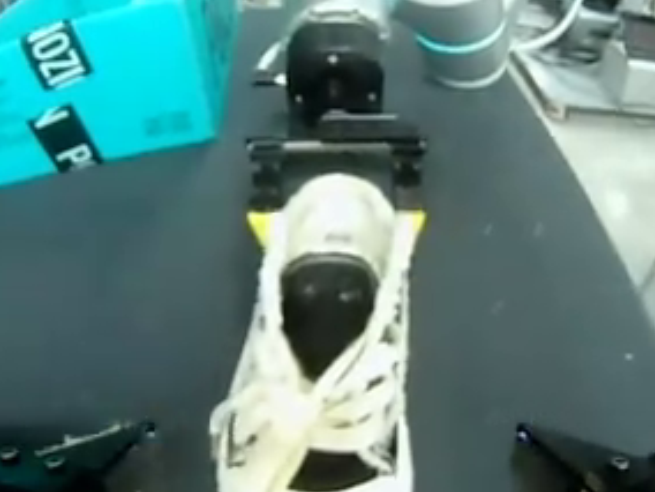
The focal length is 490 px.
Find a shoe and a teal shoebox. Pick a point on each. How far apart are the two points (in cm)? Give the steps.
Shoe: pixel (312, 456), depth ≈ 19.5 cm
Teal shoebox: pixel (107, 63), depth ≈ 38.2 cm
Gap in the image plane ≈ 32.8 cm
Depth gap = 38.2 - 19.5 = 18.7 cm
Straight-line distance = √(gap in the image plane² + depth gap²) = √(32.8² + 18.7²) = 37.8 cm
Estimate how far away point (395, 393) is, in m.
0.205
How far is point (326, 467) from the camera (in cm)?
19.4
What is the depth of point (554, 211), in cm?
38.0
